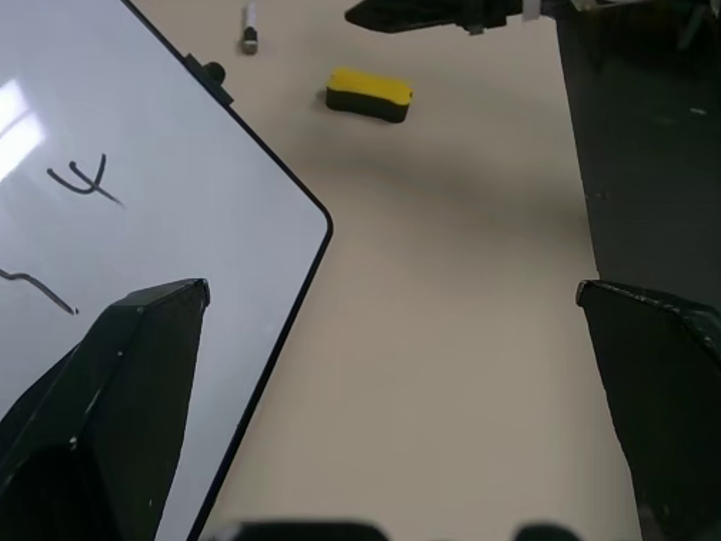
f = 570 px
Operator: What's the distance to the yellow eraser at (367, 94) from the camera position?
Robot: About 16.9 inches
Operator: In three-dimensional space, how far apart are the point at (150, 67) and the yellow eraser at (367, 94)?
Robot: About 7.2 inches
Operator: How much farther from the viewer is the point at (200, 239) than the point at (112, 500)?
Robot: About 8.3 inches
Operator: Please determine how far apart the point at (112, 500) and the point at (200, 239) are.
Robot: About 8.7 inches
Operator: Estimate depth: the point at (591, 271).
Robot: About 13.8 inches
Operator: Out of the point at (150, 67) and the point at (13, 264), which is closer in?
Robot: The point at (13, 264)
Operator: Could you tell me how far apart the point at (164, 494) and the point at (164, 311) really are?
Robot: About 1.1 inches
